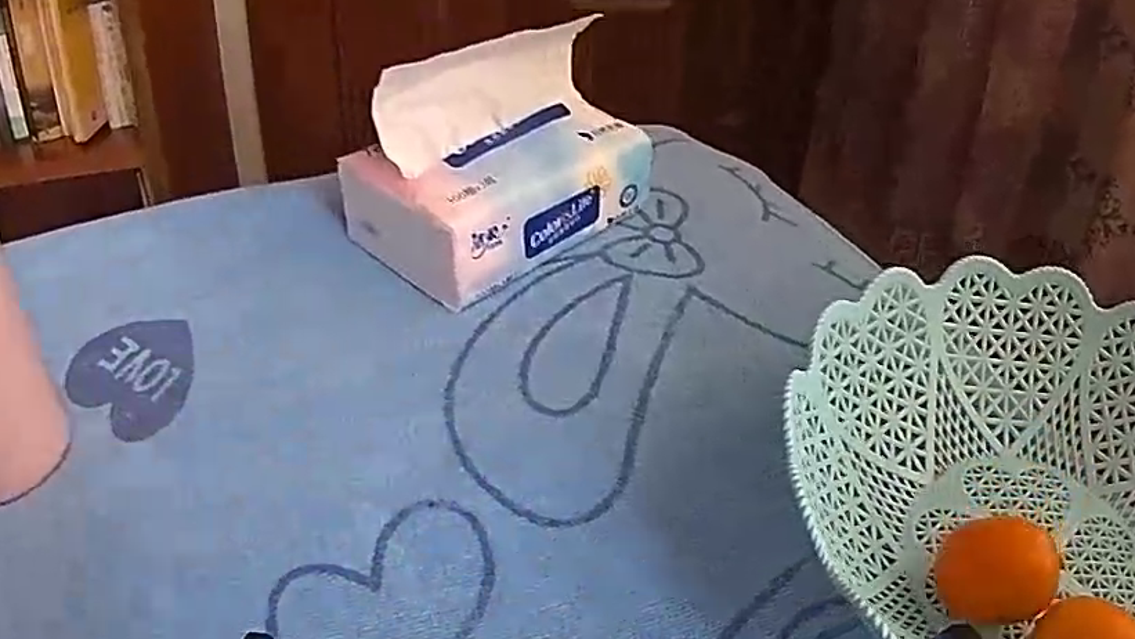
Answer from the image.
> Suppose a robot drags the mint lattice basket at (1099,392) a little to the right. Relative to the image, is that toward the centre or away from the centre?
away from the centre
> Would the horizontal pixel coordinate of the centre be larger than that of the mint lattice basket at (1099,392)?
no
